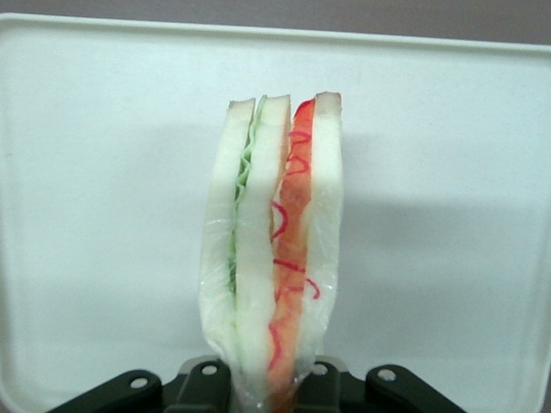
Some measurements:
For the log: distance between the spot at pixel (x=368, y=158) and the sandwich at (x=272, y=269) (cm)? Roughly is fine.
roughly 15 centimeters
Estimate depth: the sandwich at (x=272, y=269). (Unit: cm) Roughly is fine.
roughly 12 centimeters
Out of the spot at pixel (x=177, y=399) and the spot at pixel (x=426, y=296), which one is the farther away?
the spot at pixel (x=426, y=296)
Straight-line distance, the spot at pixel (x=426, y=296) to the spot at pixel (x=73, y=97) (cm)? Roughly is fine.
roughly 26 centimeters
Depth check: is the spot at pixel (x=332, y=382) in front of the spot at pixel (x=479, y=106) from the camera's point of view?
yes
If I'm looking through this camera, how far away is the spot at pixel (x=73, y=97) (cm)? Roughly is fine.
roughly 25 centimeters
